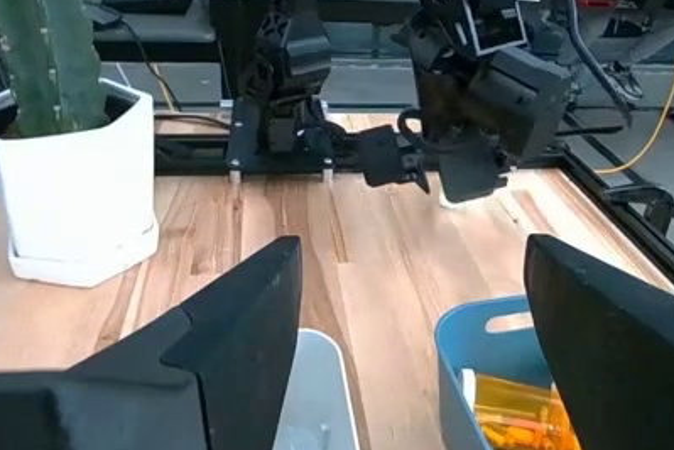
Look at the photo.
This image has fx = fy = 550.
Query: Horizontal and vertical move so the jaws point at the orange bottle? (Unit: mm) Return JSON. Use signs: + is right and down.
Result: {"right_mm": 84, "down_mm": 217}
Query: Estimate the distance from the camera to the orange bottle. (Unit: mm) Return JSON.
Result: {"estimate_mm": 350}
